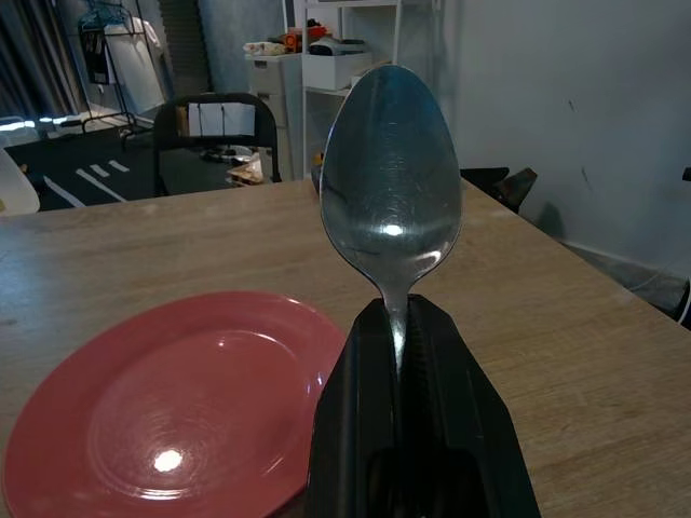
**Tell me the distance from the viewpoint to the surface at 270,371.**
31.2 cm

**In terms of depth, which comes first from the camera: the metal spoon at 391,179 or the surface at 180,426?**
The metal spoon at 391,179

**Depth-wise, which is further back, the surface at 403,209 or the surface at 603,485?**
The surface at 603,485

